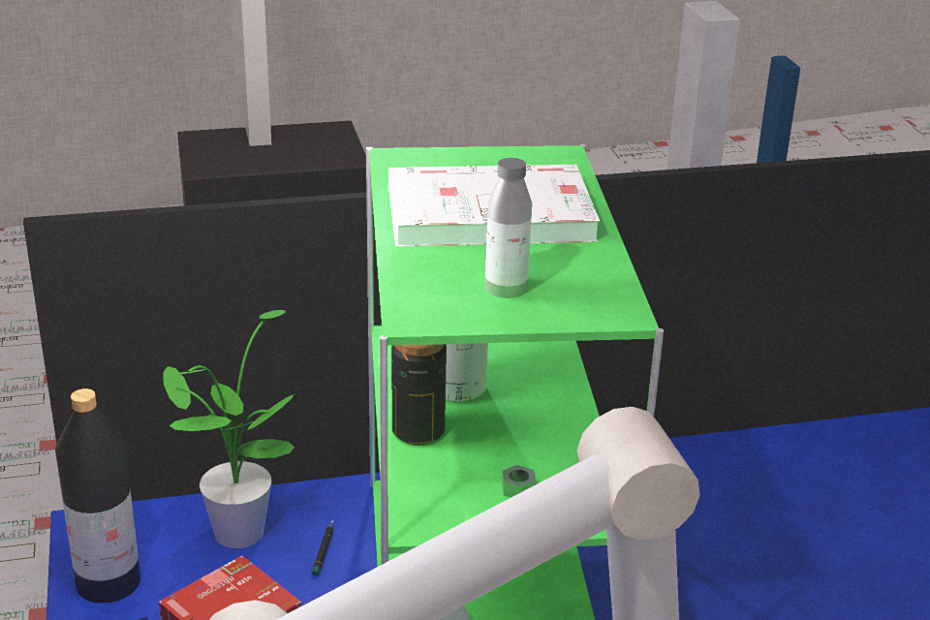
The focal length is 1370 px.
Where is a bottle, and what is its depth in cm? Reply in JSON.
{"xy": [509, 232], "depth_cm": 144.6}
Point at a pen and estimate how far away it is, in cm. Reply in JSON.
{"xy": [323, 549], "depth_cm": 196.3}
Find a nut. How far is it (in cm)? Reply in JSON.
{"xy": [517, 480], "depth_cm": 165.3}
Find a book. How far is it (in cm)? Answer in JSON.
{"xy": [463, 204], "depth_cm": 162.2}
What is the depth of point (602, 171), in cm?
509.2
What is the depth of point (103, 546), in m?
1.823
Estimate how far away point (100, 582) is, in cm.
185.2
